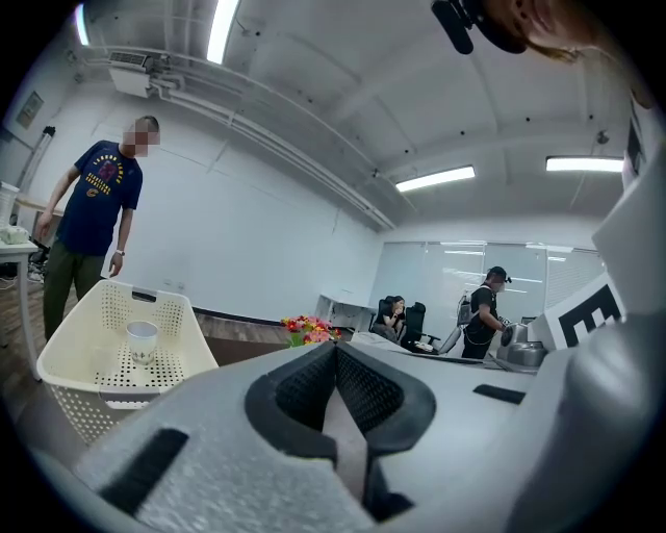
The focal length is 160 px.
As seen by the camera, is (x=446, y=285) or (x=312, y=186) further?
(x=312, y=186)

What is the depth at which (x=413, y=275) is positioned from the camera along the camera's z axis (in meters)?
2.932

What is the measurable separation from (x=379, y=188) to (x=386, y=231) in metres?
1.119

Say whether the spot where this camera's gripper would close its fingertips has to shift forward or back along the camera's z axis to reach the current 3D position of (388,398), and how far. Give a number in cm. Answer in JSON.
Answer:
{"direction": "back", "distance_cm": 5.3}

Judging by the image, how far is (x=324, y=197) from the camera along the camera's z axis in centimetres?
298.4

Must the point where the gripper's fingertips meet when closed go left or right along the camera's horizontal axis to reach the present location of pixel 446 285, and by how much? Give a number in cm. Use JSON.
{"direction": "right", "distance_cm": 198.4}

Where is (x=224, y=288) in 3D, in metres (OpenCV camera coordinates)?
(-1.644, 0.343, 2.089)

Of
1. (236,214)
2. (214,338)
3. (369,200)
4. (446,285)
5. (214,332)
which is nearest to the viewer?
(214,338)

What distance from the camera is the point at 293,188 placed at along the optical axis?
2.602 metres

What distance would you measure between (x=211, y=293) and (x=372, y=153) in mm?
3833

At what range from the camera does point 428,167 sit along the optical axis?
234.0 centimetres

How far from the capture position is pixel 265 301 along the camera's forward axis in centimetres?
248.5

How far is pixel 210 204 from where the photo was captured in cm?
185.4

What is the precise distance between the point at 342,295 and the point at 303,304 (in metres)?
0.770

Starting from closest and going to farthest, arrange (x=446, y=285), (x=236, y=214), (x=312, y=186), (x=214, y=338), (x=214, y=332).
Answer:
(x=214, y=338)
(x=214, y=332)
(x=236, y=214)
(x=446, y=285)
(x=312, y=186)

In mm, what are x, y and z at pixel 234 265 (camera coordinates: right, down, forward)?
(-1488, -4, 2153)

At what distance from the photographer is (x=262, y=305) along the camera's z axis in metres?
2.460

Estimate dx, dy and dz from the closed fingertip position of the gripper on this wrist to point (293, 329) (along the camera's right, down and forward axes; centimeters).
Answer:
(-12.0, 12.9, 31.6)

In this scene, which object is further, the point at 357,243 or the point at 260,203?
the point at 357,243

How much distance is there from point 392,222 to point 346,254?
57.73 inches

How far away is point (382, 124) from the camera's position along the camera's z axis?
2.028m

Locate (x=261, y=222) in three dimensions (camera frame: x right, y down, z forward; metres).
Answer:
(-1.137, -0.705, 2.334)

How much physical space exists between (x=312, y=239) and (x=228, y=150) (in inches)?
83.11

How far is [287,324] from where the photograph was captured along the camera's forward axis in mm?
437

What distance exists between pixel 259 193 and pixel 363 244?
247.5 centimetres

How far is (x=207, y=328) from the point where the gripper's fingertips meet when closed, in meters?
2.348

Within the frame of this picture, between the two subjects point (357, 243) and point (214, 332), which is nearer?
point (214, 332)
